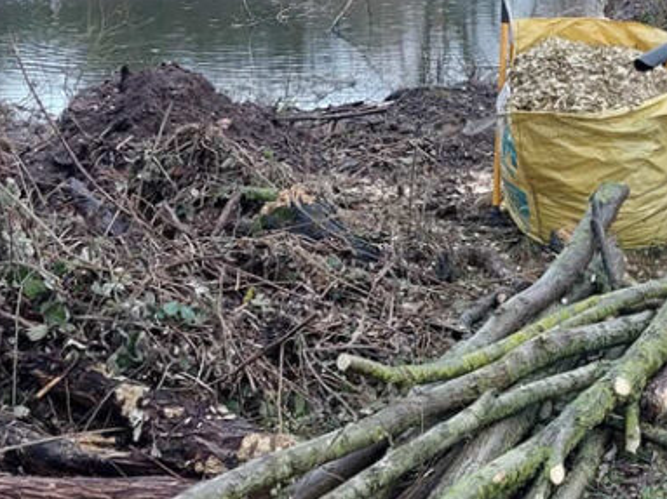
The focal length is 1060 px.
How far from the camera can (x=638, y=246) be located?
18.1ft

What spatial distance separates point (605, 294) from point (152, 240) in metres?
2.08

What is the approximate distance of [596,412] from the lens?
3524 mm

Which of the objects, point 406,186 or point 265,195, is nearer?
point 265,195

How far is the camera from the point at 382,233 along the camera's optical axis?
222 inches

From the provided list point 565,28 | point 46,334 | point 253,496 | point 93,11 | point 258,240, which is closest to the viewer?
point 253,496

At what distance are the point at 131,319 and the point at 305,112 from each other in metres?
5.30

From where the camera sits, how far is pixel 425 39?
529 inches

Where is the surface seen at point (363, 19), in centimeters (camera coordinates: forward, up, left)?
(1492, 323, -42)

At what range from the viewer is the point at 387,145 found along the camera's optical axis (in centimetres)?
804

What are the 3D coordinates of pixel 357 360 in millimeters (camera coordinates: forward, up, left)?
(3344, -350, -78)

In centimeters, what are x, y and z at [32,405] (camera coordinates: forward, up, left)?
(424, -61, 116)

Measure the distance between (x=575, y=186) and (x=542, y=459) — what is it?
2355 mm

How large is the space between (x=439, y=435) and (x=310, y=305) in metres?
1.49

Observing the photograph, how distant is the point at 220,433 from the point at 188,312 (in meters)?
0.61

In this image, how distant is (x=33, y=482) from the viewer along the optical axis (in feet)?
12.5

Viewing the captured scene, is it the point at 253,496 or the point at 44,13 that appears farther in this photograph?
the point at 44,13

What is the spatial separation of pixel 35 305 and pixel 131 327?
408 millimetres

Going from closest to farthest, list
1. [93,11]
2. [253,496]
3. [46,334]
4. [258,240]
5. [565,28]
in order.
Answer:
[253,496] < [46,334] < [258,240] < [565,28] < [93,11]

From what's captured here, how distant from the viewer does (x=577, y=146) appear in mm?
5324

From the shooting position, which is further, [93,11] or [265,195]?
[93,11]

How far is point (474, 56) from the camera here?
12.2 meters

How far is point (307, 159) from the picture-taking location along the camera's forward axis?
24.6ft
